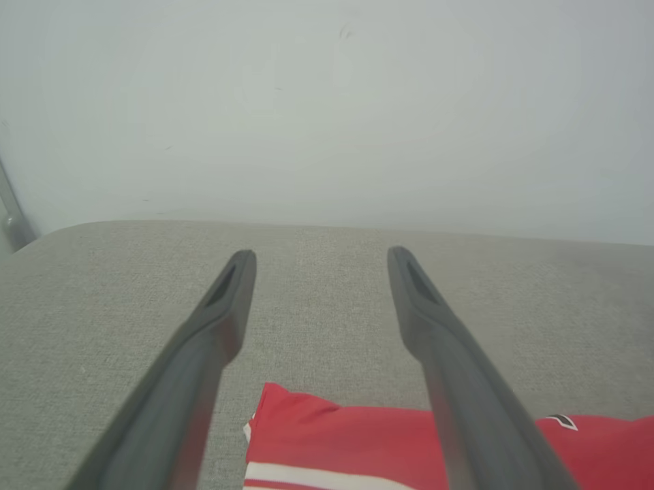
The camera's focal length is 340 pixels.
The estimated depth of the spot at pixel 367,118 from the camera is 594mm.
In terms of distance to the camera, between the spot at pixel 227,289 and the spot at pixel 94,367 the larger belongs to the spot at pixel 94,367.
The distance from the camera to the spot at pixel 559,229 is 701mm.
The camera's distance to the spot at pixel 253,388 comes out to 252mm.
